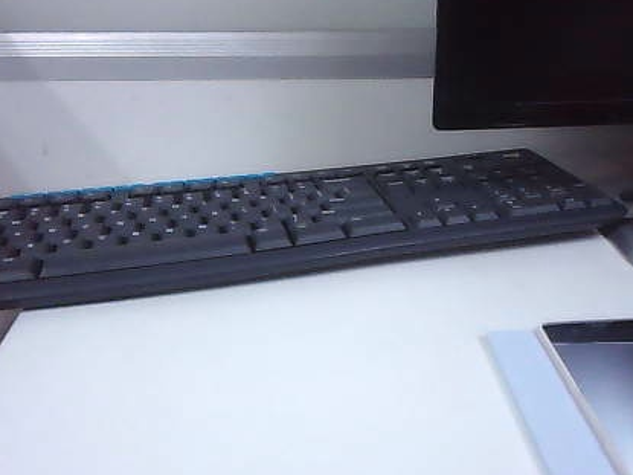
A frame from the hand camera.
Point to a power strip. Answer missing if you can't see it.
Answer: missing
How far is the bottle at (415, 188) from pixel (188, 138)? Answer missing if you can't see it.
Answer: missing
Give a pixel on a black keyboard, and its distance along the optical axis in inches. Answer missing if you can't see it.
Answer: (249, 219), 17.0 inches
